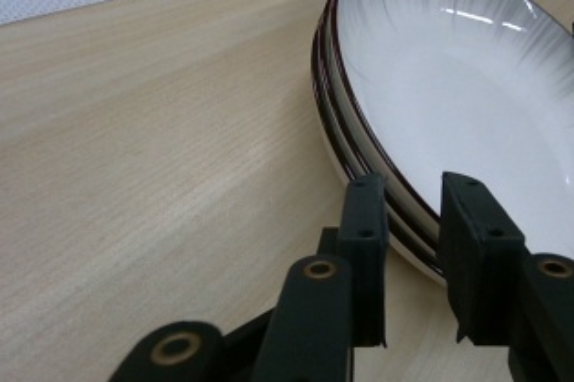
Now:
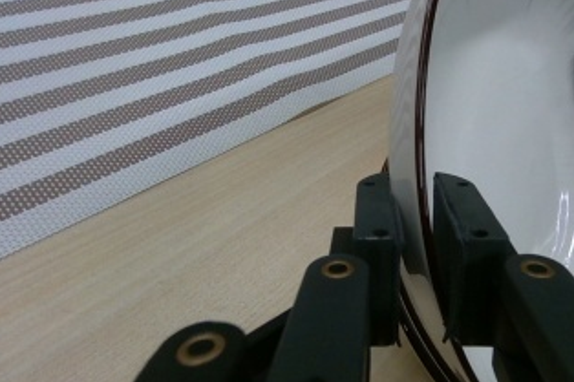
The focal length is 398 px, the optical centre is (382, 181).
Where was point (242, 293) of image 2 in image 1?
[162, 138]
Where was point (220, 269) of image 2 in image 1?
[135, 112]
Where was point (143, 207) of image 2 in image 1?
[29, 36]
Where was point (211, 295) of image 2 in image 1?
[124, 136]
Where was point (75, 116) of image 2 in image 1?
out of view
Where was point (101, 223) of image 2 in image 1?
out of view
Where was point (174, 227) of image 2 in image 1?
[74, 63]
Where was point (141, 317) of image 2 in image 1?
[36, 150]
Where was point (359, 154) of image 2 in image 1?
[294, 21]
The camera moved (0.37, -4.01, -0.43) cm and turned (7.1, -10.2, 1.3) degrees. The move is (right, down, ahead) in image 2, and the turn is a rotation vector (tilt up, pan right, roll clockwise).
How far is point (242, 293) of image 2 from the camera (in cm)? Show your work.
Match in image 1: (162, 138)
Lens distortion: small
Without the rotation = (162, 138) rotated by (-7.1, 10.2, -1.3) degrees = (248, 193)
Shift in y = 193 - 293 = -100 px
Pixels from centre = 193 - 181 = 12 px
Depth = (focal length * move down - pixels from centre * move ahead) / shift = (398 * (-4.01) - 12 * (-0.43)) / (-100) = (-1595.98 - (-5.16)) / (-100) = -1590.82 / (-100) = 15.9 cm
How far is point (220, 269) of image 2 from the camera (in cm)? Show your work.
Match in image 1: (135, 112)
Lens distortion: small
Without the rotation = (135, 112) rotated by (-7.1, 10.2, -1.3) degrees = (226, 170)
Shift in y = 170 - 269 = -99 px
Pixels from centre = 170 - 181 = -11 px
Depth = (focal length * move down - pixels from centre * move ahead) / shift = (398 * (-4.01) - (-11) * (-0.43)) / (-99) = (-1595.98 - 4.73) / (-99) = -1600.71 / (-99) = 16.2 cm
